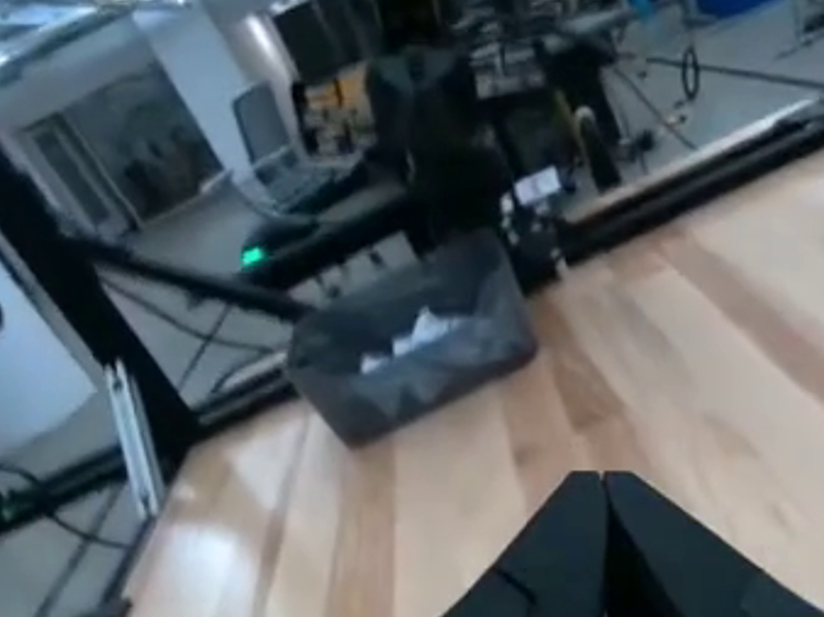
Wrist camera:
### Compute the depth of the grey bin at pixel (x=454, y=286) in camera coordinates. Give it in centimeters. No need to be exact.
73

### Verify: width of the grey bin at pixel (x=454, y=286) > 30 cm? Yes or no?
no

